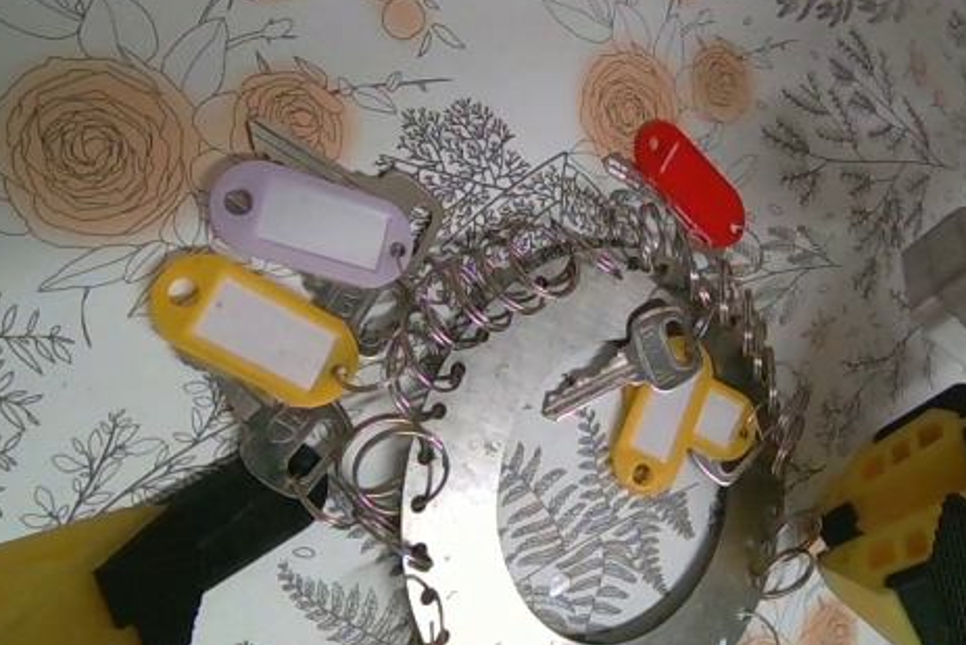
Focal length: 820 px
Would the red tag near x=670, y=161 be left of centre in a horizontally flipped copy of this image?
yes
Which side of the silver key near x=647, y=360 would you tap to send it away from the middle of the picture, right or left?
left
